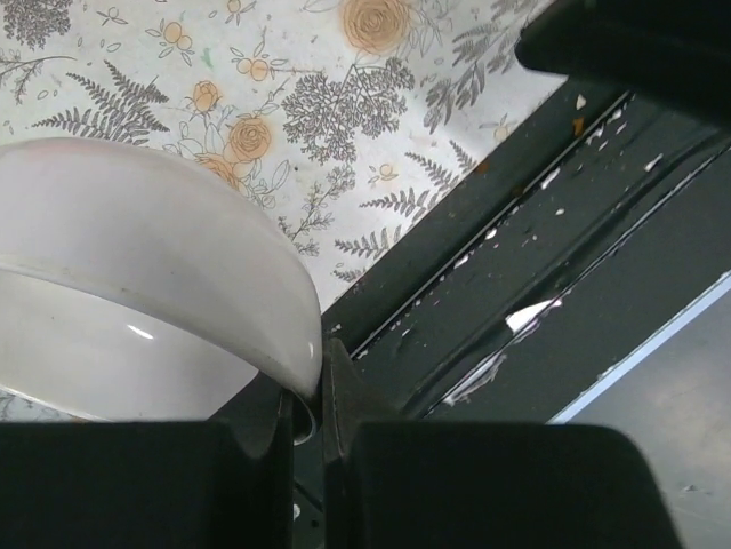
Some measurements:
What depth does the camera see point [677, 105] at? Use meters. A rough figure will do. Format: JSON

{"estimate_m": 0.15}

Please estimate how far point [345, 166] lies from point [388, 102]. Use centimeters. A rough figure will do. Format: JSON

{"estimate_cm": 5}

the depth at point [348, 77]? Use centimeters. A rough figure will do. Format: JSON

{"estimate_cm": 31}

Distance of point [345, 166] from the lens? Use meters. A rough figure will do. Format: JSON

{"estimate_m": 0.31}

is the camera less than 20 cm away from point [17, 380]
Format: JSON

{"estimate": true}

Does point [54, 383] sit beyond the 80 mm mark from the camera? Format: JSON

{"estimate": true}

